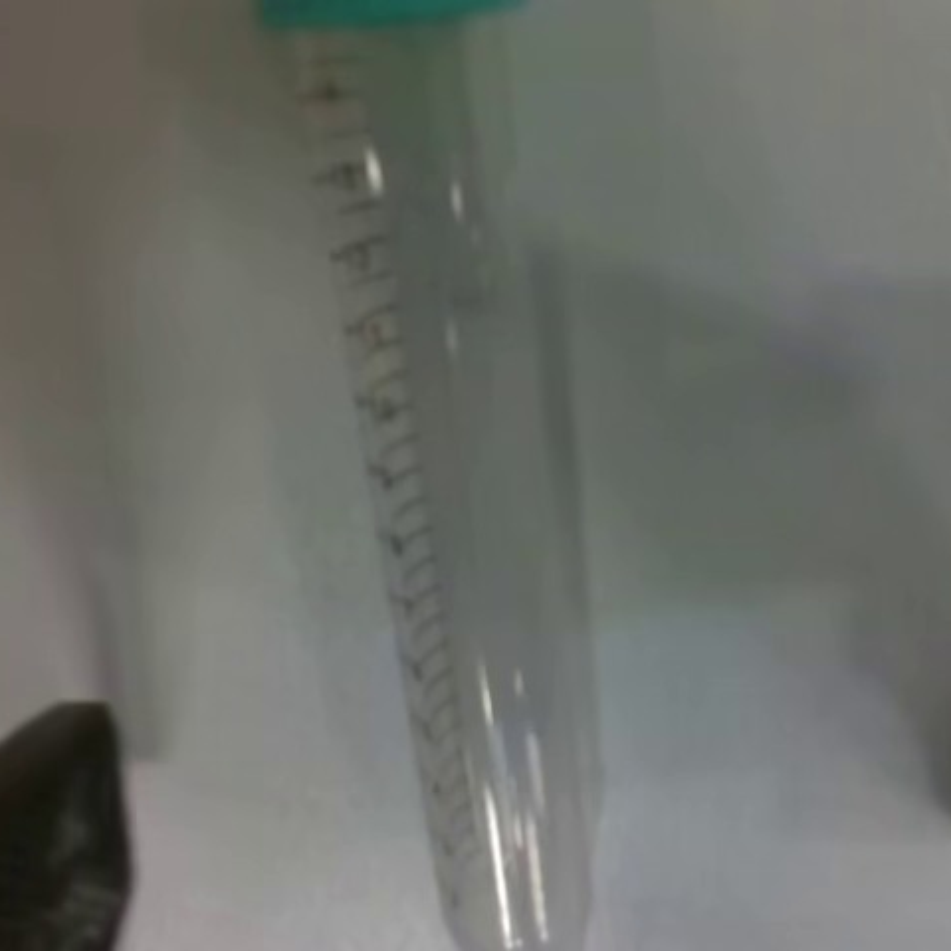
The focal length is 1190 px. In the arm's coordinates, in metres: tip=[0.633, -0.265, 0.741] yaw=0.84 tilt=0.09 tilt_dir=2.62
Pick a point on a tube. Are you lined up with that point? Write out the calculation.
Tube: at (460, 557)
Where the gripper would land: (557, 756)
Error right in the image ≈ -0.011 m
Error up in the image ≈ 0.023 m
Image right, in the arm's axes = (cos(yaw), sin(yaw)) = (cos(0.84), sin(0.84)) = (0.667, 0.745)
Image up, in the arm's axes = (-sin(yaw), cos(yaw)) = (-0.745, 0.667)
Move = error right × image right + error up × image up = -0.011 × (0.667, 0.745) + 0.023 × (-0.745, 0.667) = (-0.024, 0.007) m
New position = tip + move = (0.633, -0.265) + (-0.024, 0.007) = (0.609, -0.258) m
Length of the move = √((-0.024)² + 0.007²) = 0.025 m
Lined up (within 0.02 m)? 0.025 ≥ 0.02, so no
